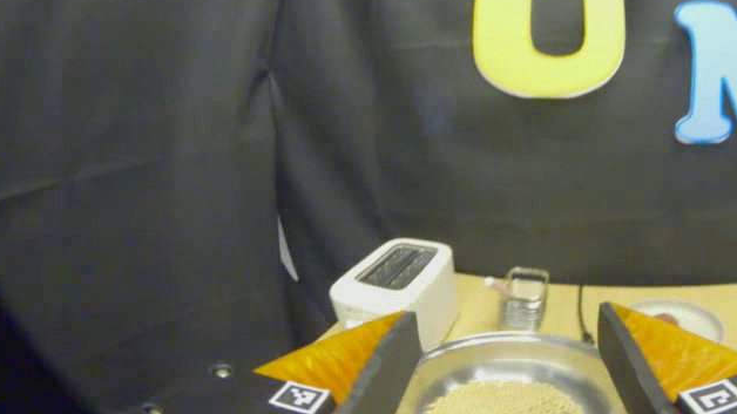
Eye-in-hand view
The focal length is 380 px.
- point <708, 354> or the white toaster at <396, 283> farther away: the white toaster at <396, 283>
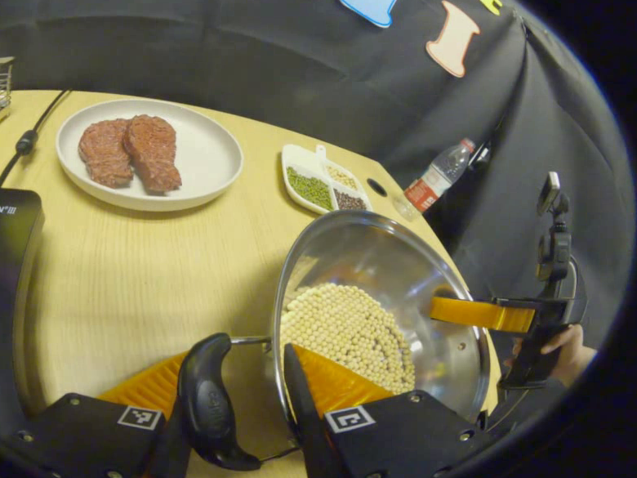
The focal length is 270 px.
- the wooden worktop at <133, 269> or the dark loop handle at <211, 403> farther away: the wooden worktop
